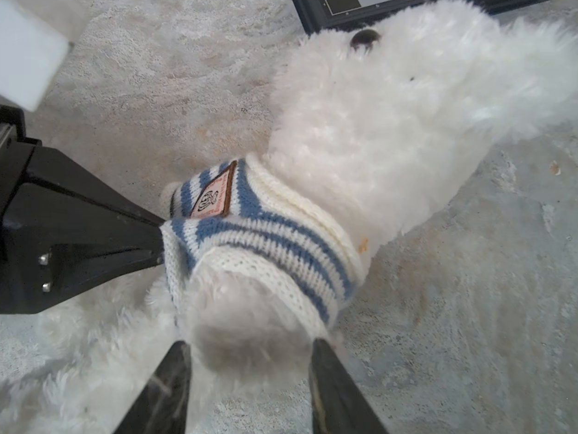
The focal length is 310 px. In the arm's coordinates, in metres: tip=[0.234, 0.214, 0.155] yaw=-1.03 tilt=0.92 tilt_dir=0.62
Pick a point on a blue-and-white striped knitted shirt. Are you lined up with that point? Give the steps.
Blue-and-white striped knitted shirt: pixel (276, 239)
Where the gripper would land, going straight down: (260, 348)
Offset right in the picture ≈ 0.013 m
Offset up in the picture ≈ 0.034 m
Picture right, in the arm's axes = (cos(yaw), sin(yaw)) = (cos(-1.03), sin(-1.03)) = (0.515, -0.857)
Picture up, in the arm's axes = (-sin(yaw), cos(yaw)) = (0.857, 0.515)
Move = offset right × picture right + offset up × picture up = 0.013 × (0.515, -0.857) + 0.034 × (0.857, 0.515) = (0.036, 0.006) m
New position = tip + move = (0.234, 0.214) + (0.036, 0.006) = (0.270, 0.220) m
Distance to move = √(0.036² + 0.006²) = 0.036 m
Lined up (within 0.02 m)? 0.036 ≥ 0.02, so no
